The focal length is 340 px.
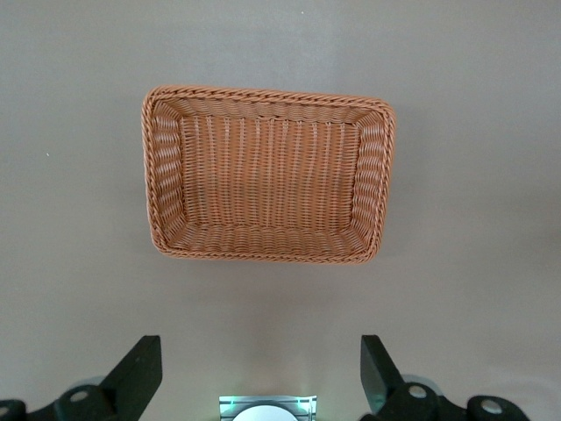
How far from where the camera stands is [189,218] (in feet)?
1.807

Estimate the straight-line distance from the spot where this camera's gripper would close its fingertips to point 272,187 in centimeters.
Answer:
39.1

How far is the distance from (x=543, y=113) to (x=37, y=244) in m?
0.840

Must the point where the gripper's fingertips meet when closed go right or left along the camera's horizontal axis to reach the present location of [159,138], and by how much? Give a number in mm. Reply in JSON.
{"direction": "left", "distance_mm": 161}

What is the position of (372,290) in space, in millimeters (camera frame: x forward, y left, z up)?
(604, -160, -136)

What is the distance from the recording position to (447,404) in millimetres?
105

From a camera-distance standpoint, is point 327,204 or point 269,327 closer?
point 327,204

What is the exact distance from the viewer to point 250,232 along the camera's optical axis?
1.791 feet

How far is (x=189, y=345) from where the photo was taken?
62.2cm

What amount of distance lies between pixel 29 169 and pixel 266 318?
455 mm

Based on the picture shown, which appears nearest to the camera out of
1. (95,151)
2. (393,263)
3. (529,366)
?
(95,151)

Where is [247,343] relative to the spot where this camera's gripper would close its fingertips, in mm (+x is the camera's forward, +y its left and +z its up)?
(461, 55, -176)

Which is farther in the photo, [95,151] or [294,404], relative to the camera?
[294,404]

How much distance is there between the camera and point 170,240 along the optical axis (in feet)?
1.673

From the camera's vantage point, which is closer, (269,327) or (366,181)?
(366,181)

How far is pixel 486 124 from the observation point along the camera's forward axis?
1.730ft

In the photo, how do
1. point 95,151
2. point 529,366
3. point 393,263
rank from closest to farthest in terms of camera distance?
point 95,151
point 393,263
point 529,366

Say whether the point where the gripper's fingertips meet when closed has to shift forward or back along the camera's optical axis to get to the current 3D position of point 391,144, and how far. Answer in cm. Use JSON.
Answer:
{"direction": "forward", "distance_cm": 30.3}

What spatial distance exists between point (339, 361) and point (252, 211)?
1.110 feet

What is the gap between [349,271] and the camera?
1.940ft

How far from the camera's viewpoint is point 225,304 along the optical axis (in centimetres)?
60.1

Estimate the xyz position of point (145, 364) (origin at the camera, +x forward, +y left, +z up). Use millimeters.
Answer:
(134, 55, -60)

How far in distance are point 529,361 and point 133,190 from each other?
800 millimetres

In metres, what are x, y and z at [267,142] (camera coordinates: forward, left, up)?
(0.519, 0.024, 0.110)

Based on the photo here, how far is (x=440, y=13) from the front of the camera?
0.481 metres

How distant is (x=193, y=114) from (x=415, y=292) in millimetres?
480

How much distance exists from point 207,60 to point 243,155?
0.473ft
